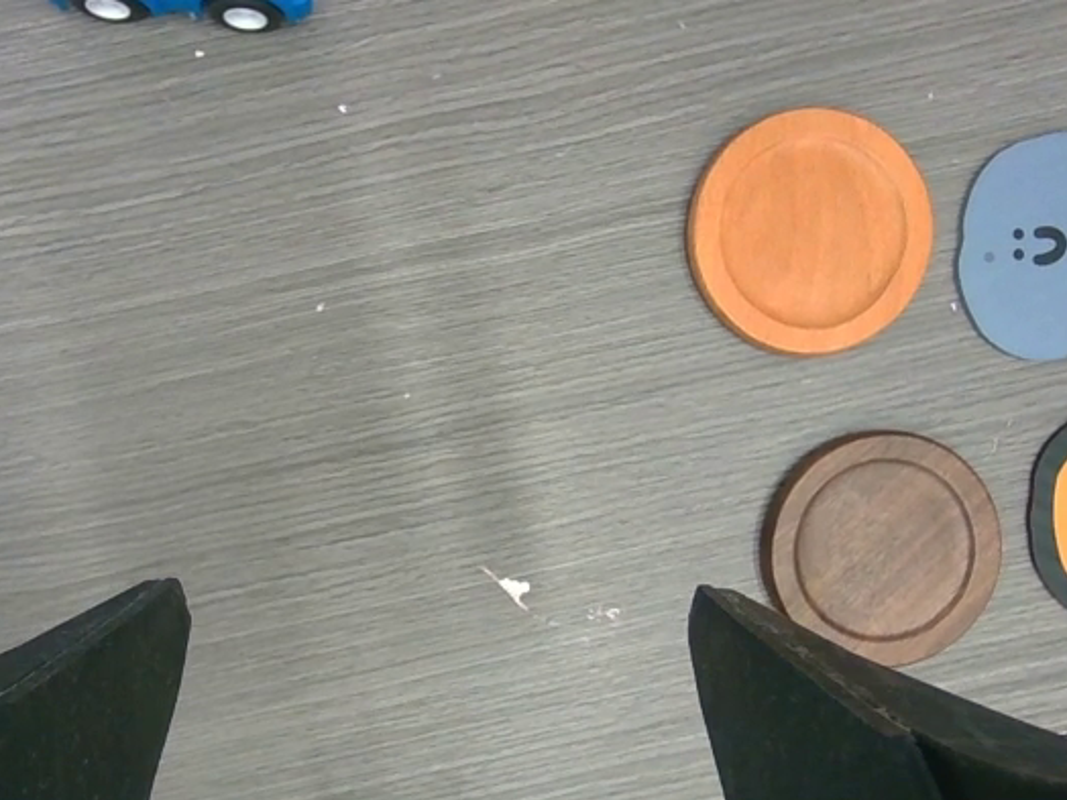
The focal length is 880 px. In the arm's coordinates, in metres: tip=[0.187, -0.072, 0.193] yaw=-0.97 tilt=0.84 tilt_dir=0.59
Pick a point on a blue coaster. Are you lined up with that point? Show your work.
Blue coaster: pixel (1065, 259)
Spot straight below the gripper: (433, 526)
Error right in the image ≈ 0.238 m
Error up in the image ≈ 0.100 m
Image right, in the arm's axes = (cos(yaw), sin(yaw)) = (cos(-0.97), sin(-0.97)) = (0.565, -0.825)
Image up, in the arm's axes = (-sin(yaw), cos(yaw)) = (0.825, 0.565)
Move = error right × image right + error up × image up = 0.238 × (0.565, -0.825) + 0.100 × (0.825, 0.565) = (0.217, -0.140) m
Target = tip + move = (0.187, -0.072) + (0.217, -0.140) = (0.404, -0.212) m
Length of the move = √(0.217² + (-0.140)²) = 0.258 m
Lined up (within 0.02 m)? 0.258 ≥ 0.02, so no
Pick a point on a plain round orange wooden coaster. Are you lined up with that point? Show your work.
Plain round orange wooden coaster: pixel (809, 224)
Spot straight below the gripper: (433, 526)
Error right in the image ≈ 0.138 m
Error up in the image ≈ 0.111 m
Image right, in the arm's axes = (cos(yaw), sin(yaw)) = (cos(-0.97), sin(-0.97)) = (0.565, -0.825)
Image up, in the arm's axes = (-sin(yaw), cos(yaw)) = (0.825, 0.565)
Move = error right × image right + error up × image up = 0.138 × (0.565, -0.825) + 0.111 × (0.825, 0.565) = (0.170, -0.051) m
Target = tip + move = (0.187, -0.072) + (0.170, -0.051) = (0.357, -0.123) m
Length of the move = √(0.170² + (-0.051)²) = 0.177 m
Lined up (within 0.02 m)? 0.177 ≥ 0.02, so no
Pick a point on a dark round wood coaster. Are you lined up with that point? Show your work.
Dark round wood coaster: pixel (880, 534)
Spot straight below the gripper: (433, 526)
Error right in the image ≈ 0.167 m
Error up in the image ≈ -0.003 m
Image right, in the arm's axes = (cos(yaw), sin(yaw)) = (cos(-0.97), sin(-0.97)) = (0.565, -0.825)
Image up, in the arm's axes = (-sin(yaw), cos(yaw)) = (0.825, 0.565)
Move = error right × image right + error up × image up = 0.167 × (0.565, -0.825) + (-0.003) × (0.825, 0.565) = (0.092, -0.139) m
Target = tip + move = (0.187, -0.072) + (0.092, -0.139) = (0.279, -0.211) m
Length of the move = √(0.092² + (-0.139)²) = 0.167 m
Lined up (within 0.02 m)? 0.167 ≥ 0.02, so no
